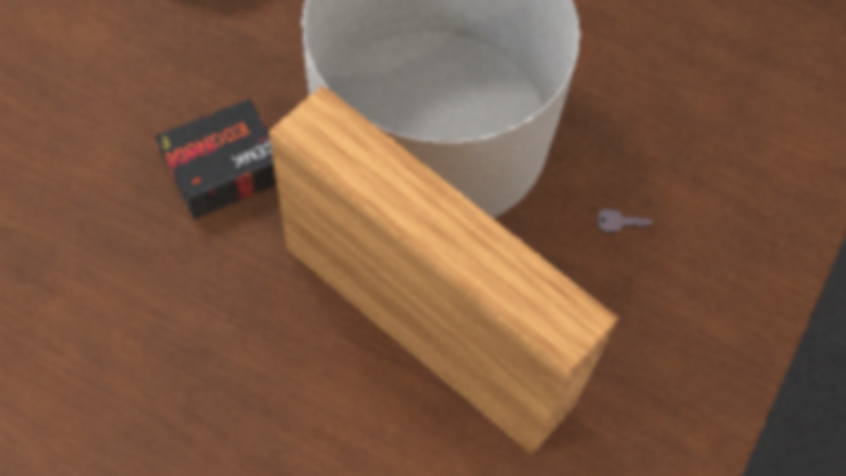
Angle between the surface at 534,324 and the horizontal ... 1°
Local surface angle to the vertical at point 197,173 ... 90°
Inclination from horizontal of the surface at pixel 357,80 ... 0°
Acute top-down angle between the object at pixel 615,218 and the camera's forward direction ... 87°
